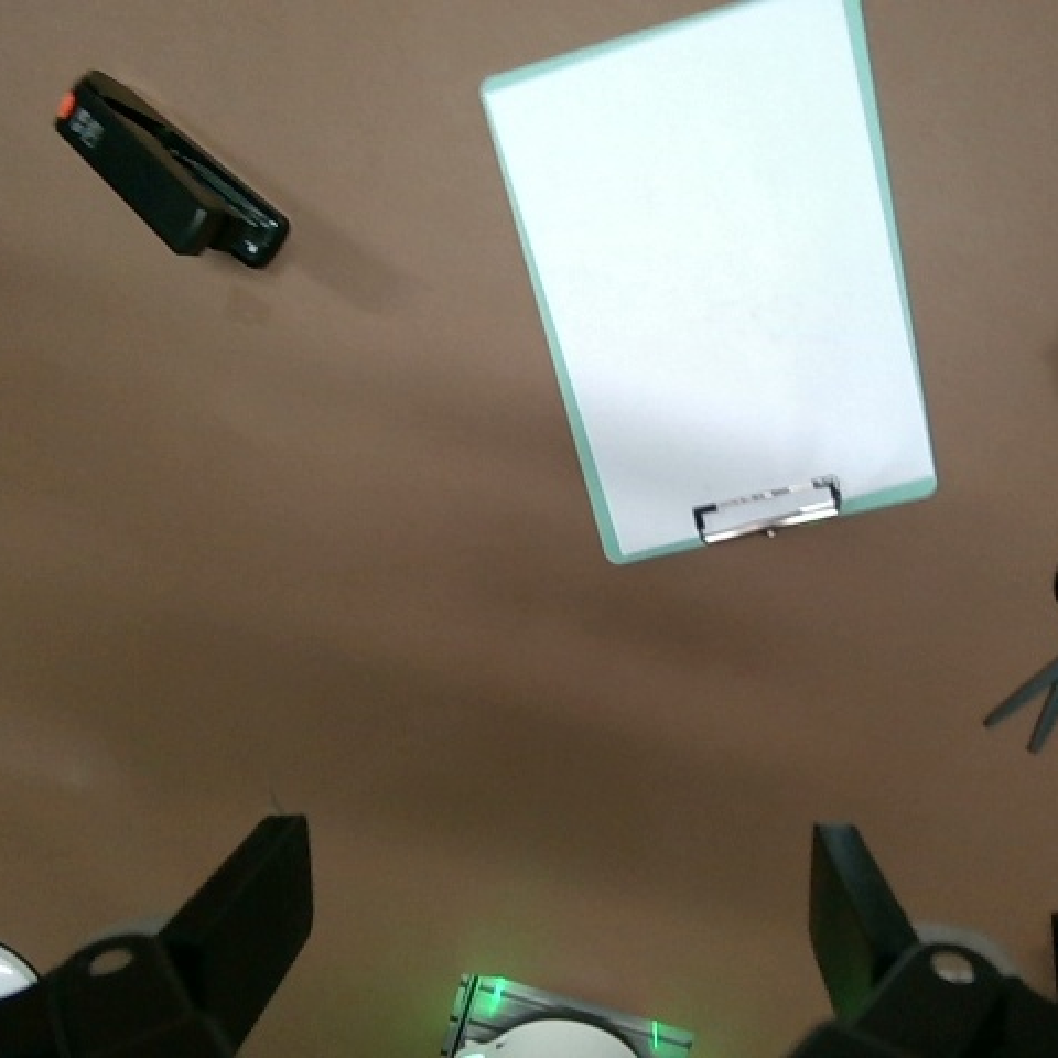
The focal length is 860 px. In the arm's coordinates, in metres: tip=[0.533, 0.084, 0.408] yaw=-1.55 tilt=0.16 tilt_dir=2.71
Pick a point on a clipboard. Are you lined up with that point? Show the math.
Clipboard: pixel (695, 170)
Going straight down, the gripper lands at: (644, 464)
Offset right in the image ≈ 0.031 m
Offset up in the image ≈ 0.178 m
Image right, in the arm's axes = (cos(yaw), sin(yaw)) = (cos(-1.55), sin(-1.55)) = (0.021, -1.000)
Image up, in the arm's axes = (-sin(yaw), cos(yaw)) = (1.000, 0.021)
Move = offset right × image right + offset up × image up = 0.031 × (0.021, -1.000) + 0.178 × (1.000, 0.021) = (0.179, -0.027) m
Target = tip + move = (0.533, 0.084) + (0.179, -0.027) = (0.712, 0.057) m
Length of the move = √(0.179² + (-0.027)²) = 0.181 m
Lined up (within 0.02 m)? 0.181 ≥ 0.02, so no
